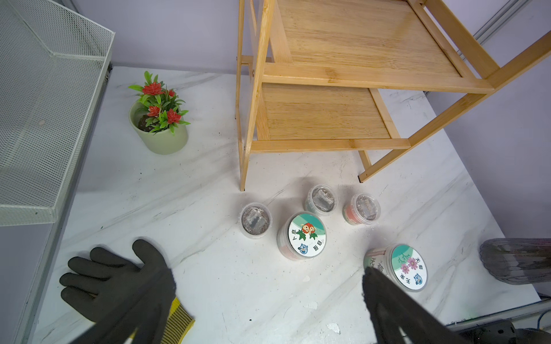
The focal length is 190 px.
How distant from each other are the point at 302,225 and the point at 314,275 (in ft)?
0.426

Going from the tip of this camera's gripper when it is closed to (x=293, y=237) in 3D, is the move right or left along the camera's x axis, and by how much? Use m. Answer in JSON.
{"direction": "right", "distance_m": 0.043}

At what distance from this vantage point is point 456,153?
26.65 inches

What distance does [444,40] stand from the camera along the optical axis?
30.7 centimetres

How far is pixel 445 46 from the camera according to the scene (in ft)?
0.984

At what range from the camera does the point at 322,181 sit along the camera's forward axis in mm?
532

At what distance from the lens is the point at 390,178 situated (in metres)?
0.578

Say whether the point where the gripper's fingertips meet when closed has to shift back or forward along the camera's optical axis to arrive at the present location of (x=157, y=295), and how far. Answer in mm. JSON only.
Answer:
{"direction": "back", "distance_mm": 17}

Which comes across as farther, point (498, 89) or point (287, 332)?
point (287, 332)

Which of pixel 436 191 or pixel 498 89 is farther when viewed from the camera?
pixel 436 191

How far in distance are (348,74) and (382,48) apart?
0.100m

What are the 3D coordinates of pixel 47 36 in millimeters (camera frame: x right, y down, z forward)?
(-410, -229, 354)

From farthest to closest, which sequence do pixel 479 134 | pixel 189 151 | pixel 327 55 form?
1. pixel 479 134
2. pixel 189 151
3. pixel 327 55

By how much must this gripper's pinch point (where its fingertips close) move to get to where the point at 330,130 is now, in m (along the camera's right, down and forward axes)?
(0.117, -0.122, 0.285)

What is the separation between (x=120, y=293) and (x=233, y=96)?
51.3 cm

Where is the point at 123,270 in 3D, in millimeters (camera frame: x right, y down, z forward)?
(-267, 172, 351)

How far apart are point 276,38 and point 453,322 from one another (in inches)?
26.05

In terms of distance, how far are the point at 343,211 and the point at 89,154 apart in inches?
24.58

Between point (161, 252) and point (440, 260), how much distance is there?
0.670 m

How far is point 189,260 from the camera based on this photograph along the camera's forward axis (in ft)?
1.303

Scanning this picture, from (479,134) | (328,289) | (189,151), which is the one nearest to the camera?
(328,289)

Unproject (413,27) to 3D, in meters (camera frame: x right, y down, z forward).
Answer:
(0.235, -0.219, 0.317)

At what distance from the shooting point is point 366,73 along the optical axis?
0.763 feet

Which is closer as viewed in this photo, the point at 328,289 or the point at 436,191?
the point at 328,289

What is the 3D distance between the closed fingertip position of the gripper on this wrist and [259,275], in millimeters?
352

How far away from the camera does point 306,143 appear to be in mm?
351

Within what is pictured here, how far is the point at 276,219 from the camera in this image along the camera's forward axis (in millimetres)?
466
